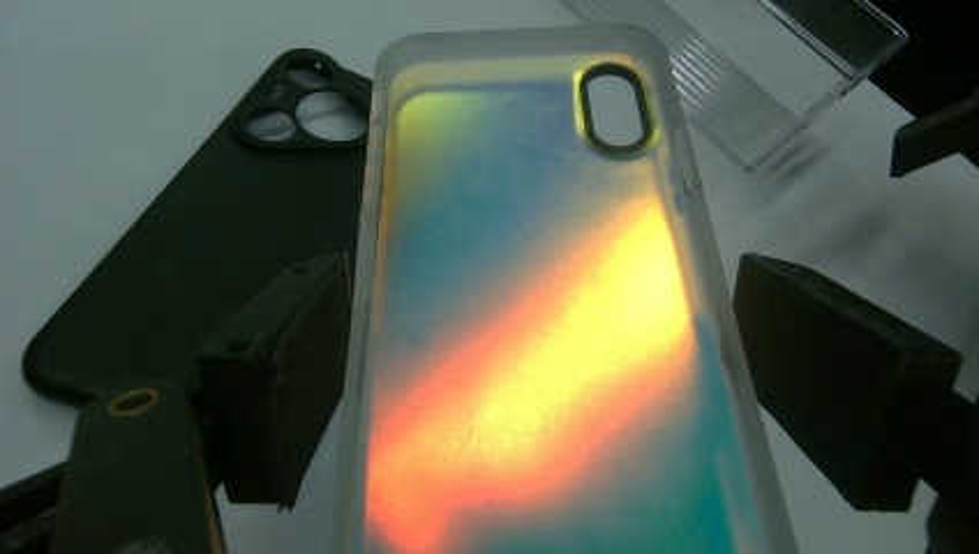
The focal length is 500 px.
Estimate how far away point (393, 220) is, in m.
0.09
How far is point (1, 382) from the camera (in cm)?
13.8
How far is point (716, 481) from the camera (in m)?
0.07
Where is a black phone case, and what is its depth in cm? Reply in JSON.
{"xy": [257, 208], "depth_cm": 17.6}
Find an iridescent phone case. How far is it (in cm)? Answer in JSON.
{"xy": [552, 432], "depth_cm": 7.7}
